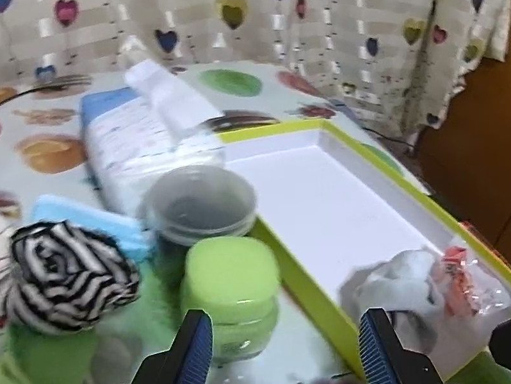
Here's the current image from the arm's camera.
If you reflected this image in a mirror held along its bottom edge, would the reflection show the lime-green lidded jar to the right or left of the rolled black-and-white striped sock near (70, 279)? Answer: right
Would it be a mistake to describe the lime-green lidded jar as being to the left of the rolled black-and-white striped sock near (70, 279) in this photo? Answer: yes
